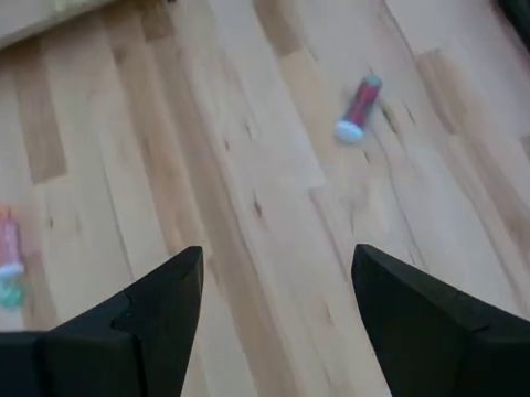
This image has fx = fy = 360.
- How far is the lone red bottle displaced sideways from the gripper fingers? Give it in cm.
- 10 cm right.
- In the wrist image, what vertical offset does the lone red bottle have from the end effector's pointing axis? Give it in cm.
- 2 cm up.
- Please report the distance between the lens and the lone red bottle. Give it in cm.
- 35 cm.
